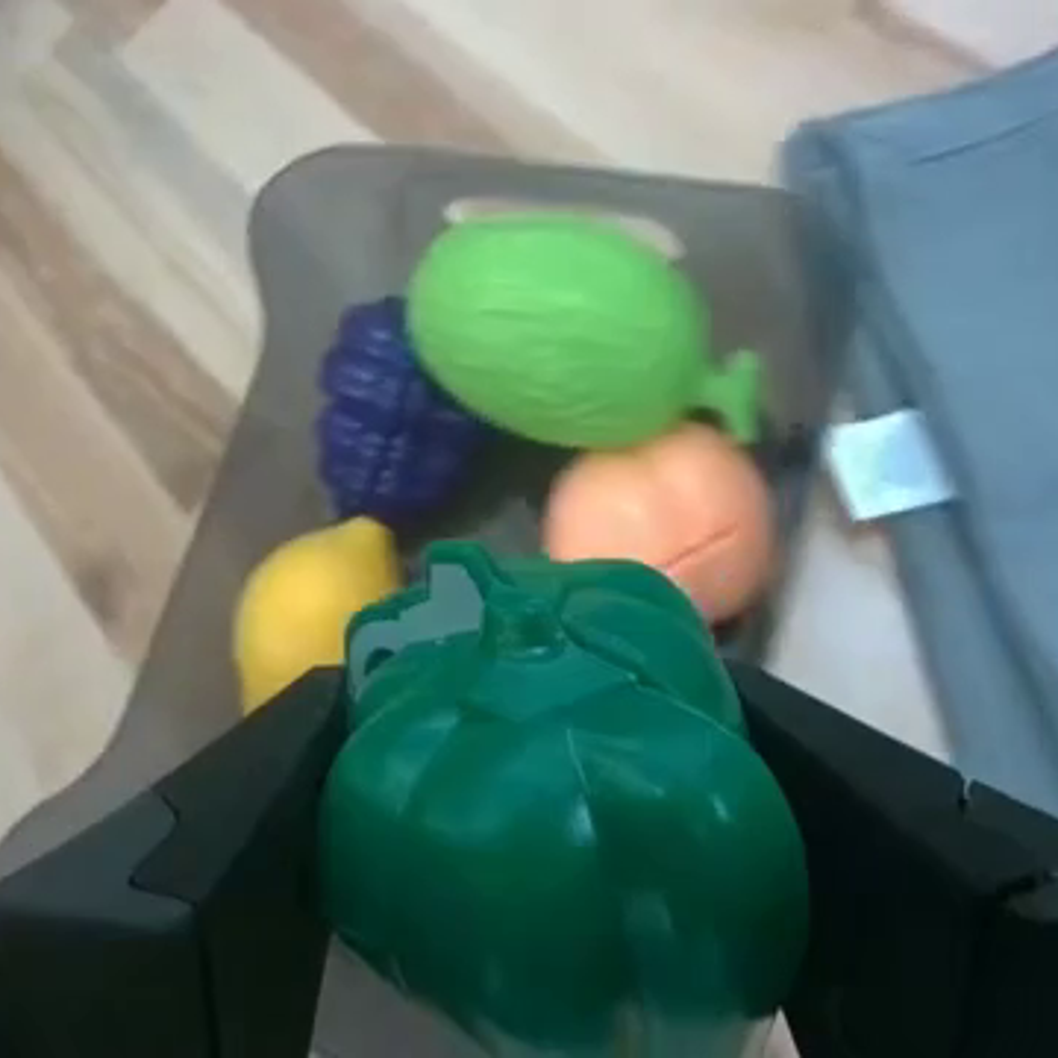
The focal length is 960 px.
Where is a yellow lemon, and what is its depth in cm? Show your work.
Position in the image: (301, 612)
Endpoints: (233, 647), (397, 556)
Apparent size = √((397 − 233)² + (647 − 556)²) = 188 px
Actual size ≈ 4.8 cm
Distance = focal length × actual size ÷ apparent size = 960 × 4.8 ÷ 188 = 24.5 cm
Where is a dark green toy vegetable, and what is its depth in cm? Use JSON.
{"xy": [556, 792], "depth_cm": 7.3}
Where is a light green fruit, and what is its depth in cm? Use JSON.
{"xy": [556, 324], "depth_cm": 20.0}
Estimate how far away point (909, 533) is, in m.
0.24
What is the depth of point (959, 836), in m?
0.07
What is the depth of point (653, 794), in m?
0.07
